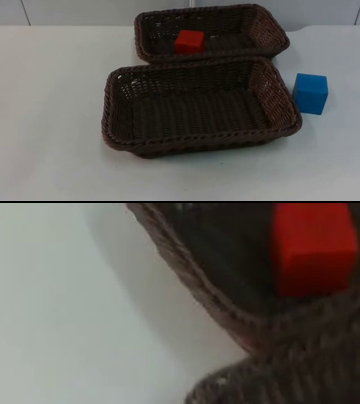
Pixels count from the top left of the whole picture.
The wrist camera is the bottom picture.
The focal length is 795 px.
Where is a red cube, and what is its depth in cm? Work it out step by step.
Pixel: (314, 243)
Endpoints: (272, 249), (357, 246)
Span in pixels = √((357 - 272)² + (249 - 246)²) = 85 px
Physical span ≈ 5.8 cm
Depth = focal length × physical span / span in pixels = 795 × 5.8 / 85 = 54.2 cm
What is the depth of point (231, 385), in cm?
47.7
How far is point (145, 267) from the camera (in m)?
0.617
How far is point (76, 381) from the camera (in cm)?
54.9
